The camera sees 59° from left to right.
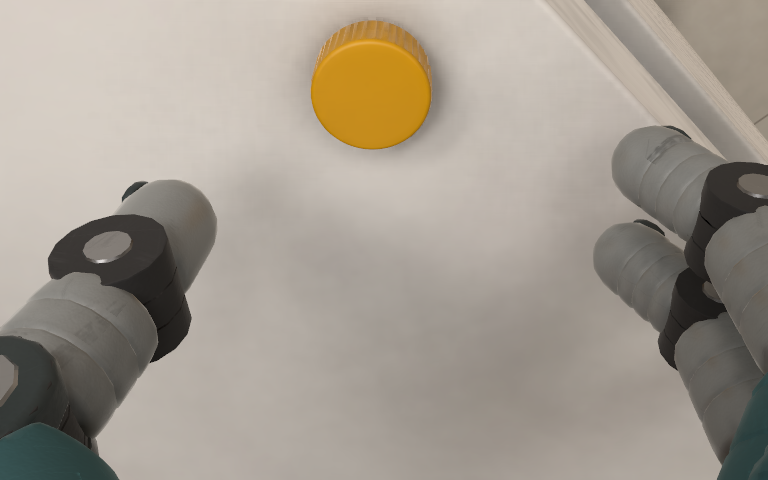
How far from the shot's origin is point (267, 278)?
20.7 centimetres

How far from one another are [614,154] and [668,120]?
0.232 feet

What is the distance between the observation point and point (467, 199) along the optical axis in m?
0.187

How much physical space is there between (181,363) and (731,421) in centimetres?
17.6

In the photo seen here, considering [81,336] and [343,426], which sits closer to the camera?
[81,336]

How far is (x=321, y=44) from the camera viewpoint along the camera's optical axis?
0.528 ft

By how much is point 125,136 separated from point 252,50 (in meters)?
0.043

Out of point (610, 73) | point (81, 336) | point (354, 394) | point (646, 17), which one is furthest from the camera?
point (646, 17)

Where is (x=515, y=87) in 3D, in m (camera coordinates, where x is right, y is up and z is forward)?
(0.032, 0.037, 0.166)

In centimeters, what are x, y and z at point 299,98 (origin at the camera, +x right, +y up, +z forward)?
(-2.1, 3.5, 17.0)

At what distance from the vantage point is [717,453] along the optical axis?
11.1 centimetres

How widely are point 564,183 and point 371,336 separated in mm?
80

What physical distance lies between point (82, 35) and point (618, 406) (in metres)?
0.202

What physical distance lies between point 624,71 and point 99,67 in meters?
0.136

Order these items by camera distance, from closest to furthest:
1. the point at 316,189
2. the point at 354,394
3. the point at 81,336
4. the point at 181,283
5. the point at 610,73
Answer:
the point at 81,336 → the point at 181,283 → the point at 610,73 → the point at 316,189 → the point at 354,394

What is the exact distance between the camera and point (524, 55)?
161 millimetres

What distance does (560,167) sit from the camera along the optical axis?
18.0 cm

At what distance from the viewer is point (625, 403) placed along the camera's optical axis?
0.238 metres

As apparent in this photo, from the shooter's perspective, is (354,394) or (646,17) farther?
(646,17)

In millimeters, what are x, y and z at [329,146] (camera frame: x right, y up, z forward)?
(-14, 24, 178)

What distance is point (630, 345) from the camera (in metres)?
0.221

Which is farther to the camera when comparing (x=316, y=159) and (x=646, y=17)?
(x=646, y=17)

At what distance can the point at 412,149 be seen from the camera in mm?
178
